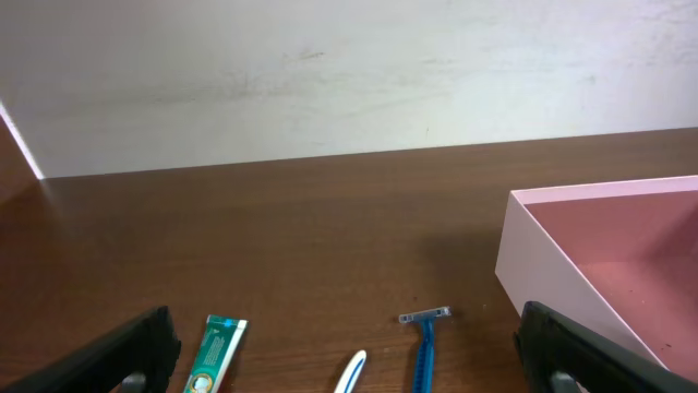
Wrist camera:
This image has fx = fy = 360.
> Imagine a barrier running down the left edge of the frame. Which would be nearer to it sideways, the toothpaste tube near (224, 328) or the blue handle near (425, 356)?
The toothpaste tube.
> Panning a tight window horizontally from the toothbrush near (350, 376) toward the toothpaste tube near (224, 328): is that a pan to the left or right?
Left.
